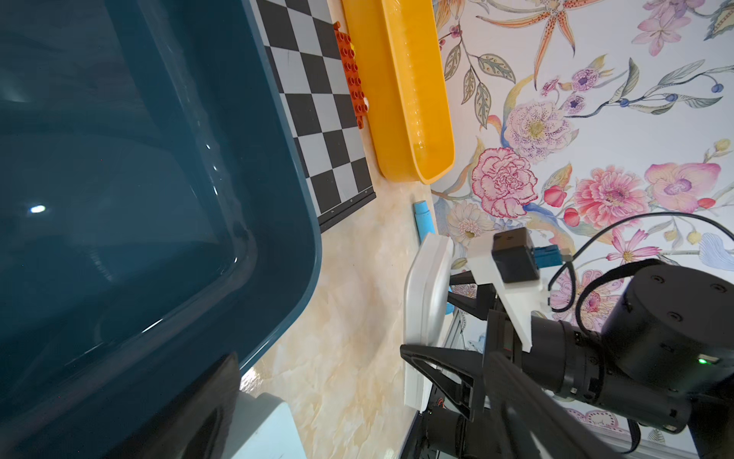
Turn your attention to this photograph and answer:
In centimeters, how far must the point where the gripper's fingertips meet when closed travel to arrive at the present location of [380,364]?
32.6

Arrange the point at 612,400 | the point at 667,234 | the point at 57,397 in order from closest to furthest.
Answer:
the point at 57,397 → the point at 612,400 → the point at 667,234

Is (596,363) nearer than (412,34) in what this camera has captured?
Yes

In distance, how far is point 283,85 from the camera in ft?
0.733

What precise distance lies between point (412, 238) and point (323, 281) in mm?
261

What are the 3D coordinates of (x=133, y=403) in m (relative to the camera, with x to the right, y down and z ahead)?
(-0.117, 0.086, 0.130)

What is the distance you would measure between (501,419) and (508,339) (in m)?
0.159

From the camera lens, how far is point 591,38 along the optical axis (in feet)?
1.519

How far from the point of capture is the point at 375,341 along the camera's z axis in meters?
0.378

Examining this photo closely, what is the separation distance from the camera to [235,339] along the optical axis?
0.524 ft

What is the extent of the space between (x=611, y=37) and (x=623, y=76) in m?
0.068

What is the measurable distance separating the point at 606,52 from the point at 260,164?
0.626 meters

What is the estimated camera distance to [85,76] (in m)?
0.146

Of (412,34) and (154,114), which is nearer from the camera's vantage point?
(154,114)

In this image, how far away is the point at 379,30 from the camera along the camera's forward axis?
1.089 ft

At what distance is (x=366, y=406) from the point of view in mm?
349

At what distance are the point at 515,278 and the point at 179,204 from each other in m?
0.253

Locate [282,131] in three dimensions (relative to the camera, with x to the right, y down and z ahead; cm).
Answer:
(-5.6, -5.9, 17.7)

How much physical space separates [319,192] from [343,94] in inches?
4.67

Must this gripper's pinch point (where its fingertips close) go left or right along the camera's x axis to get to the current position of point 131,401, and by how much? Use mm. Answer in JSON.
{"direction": "left", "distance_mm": 119}

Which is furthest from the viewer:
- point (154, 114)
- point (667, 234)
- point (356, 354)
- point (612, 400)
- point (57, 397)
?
point (667, 234)

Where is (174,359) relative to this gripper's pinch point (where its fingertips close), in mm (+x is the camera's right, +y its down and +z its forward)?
(-113, 26, 59)

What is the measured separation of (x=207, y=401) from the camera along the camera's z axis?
76 millimetres

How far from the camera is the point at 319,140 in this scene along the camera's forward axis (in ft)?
0.841

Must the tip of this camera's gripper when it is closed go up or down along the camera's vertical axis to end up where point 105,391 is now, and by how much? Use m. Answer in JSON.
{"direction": "down", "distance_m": 0.034}

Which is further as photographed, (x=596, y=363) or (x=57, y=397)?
(x=596, y=363)

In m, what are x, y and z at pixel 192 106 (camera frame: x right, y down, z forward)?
(-0.125, -0.080, 0.187)
